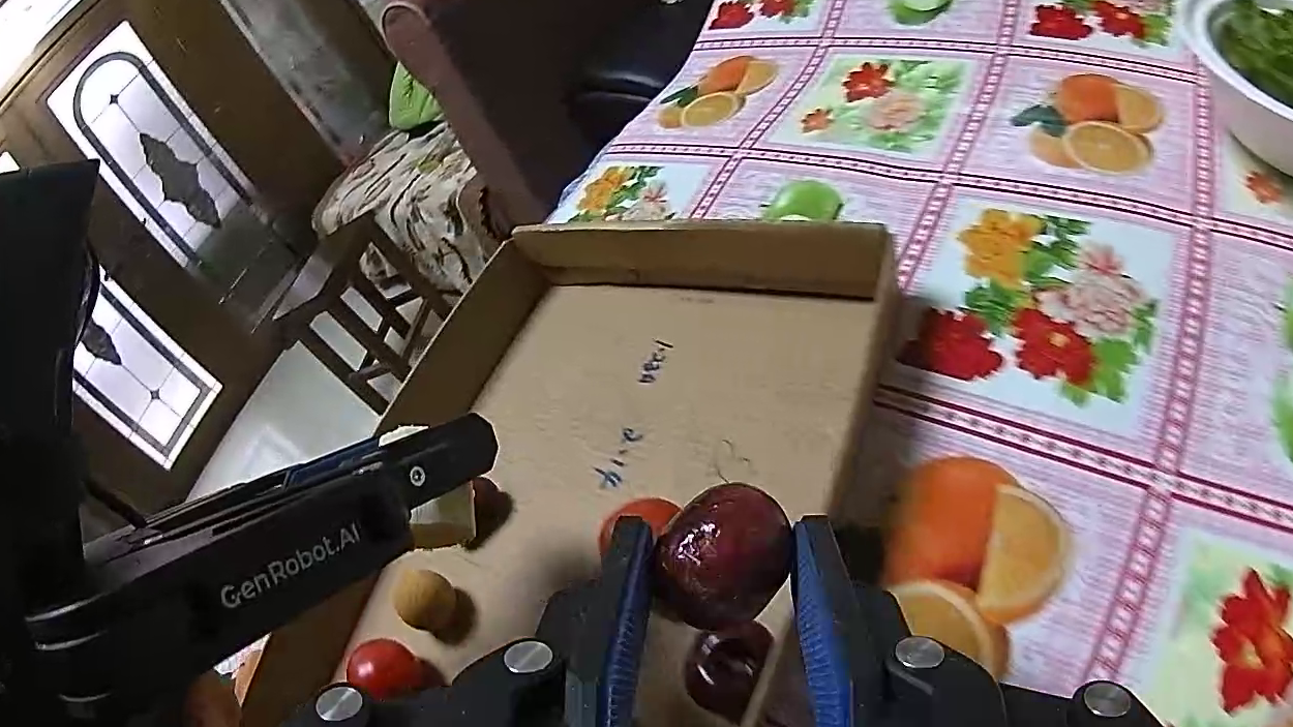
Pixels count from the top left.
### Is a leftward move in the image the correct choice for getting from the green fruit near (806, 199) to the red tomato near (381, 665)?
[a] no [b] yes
b

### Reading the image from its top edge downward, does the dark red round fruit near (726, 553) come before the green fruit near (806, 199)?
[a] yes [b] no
b

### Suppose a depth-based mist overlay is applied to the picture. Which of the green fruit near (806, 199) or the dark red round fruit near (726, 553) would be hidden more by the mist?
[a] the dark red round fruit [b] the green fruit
b

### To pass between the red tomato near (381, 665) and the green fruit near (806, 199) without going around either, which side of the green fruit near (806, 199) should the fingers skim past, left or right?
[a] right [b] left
b

